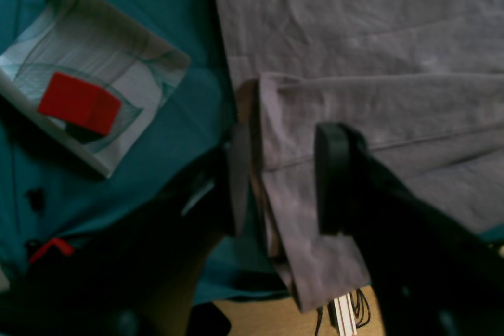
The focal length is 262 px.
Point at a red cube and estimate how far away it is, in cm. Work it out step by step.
Position in the image: (79, 102)
Endpoints: (72, 124), (88, 82)
Apparent span = √((88 − 72)² + (124 − 82)²) = 45 px
Real span ≈ 3.0 cm
Distance from the camera = focal length × real span ÷ apparent span = 262 × 3.0 ÷ 45 = 17.5 cm
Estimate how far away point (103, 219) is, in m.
0.194
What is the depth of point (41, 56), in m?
0.195
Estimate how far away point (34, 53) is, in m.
0.195
